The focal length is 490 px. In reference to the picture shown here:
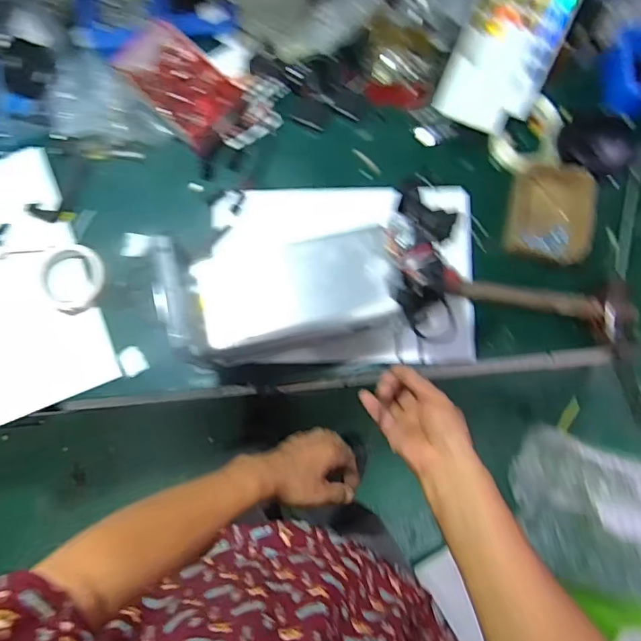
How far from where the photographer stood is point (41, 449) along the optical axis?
1434mm

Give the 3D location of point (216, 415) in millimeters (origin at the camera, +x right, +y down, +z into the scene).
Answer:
(-298, 271, 1410)

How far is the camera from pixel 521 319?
0.745 m

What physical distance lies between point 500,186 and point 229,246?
17.28 inches

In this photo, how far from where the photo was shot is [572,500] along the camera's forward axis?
1.198 metres

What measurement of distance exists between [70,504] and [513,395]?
1349 mm

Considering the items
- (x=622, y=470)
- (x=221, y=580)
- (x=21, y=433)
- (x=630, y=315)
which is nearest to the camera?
(x=221, y=580)

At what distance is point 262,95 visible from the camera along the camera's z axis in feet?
2.580

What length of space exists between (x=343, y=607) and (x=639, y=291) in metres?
0.707

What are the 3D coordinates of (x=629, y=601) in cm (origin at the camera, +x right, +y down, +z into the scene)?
(69.9, 63.5, 111.9)

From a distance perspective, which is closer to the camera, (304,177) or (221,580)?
(221,580)

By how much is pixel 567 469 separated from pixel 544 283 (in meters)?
0.684

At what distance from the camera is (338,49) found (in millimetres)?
780

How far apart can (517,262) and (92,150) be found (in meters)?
0.688

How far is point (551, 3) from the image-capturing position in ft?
2.326

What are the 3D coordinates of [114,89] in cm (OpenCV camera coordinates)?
(-31.2, -35.0, 75.0)

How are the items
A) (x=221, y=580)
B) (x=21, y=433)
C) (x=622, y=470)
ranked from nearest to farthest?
(x=221, y=580)
(x=622, y=470)
(x=21, y=433)

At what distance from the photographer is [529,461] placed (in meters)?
1.321

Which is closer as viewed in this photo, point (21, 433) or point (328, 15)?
point (328, 15)

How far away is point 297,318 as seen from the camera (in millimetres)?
838

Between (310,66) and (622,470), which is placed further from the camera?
(622,470)

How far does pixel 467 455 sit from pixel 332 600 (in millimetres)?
229

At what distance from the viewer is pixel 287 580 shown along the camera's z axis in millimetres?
354
